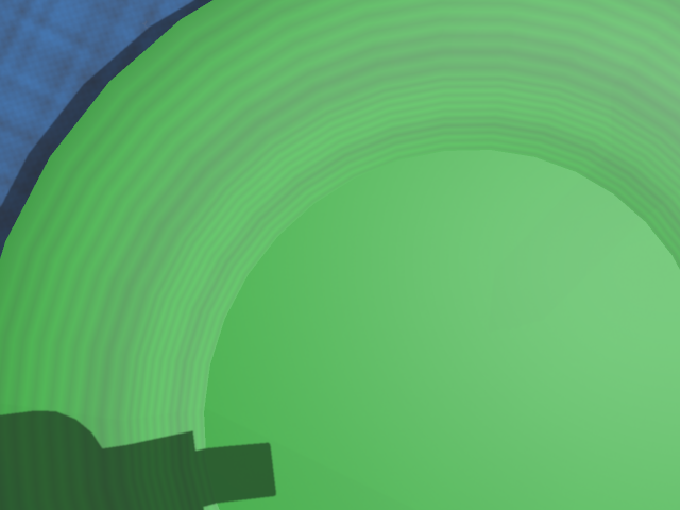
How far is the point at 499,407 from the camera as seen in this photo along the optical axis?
18.4 cm

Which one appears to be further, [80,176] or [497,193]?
[497,193]

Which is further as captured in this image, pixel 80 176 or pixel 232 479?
pixel 232 479

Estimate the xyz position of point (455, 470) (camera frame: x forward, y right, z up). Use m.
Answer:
(0.184, 0.033, -0.061)

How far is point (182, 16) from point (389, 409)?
119 mm

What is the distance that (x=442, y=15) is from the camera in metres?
0.165

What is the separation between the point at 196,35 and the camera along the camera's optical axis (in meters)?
0.155

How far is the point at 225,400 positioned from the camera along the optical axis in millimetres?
174

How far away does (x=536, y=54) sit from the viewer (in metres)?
0.171

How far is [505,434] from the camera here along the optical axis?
18.5cm

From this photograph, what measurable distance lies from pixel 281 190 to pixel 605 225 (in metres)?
0.093

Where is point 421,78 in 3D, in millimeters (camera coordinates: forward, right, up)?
(168, 21, 46)

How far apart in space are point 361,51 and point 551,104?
0.054 metres

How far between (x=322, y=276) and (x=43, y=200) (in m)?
0.071

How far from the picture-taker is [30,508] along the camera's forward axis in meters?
0.159

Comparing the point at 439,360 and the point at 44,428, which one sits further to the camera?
the point at 439,360

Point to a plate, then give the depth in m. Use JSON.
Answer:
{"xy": [358, 267], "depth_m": 0.176}

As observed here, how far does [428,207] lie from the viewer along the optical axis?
0.581 ft
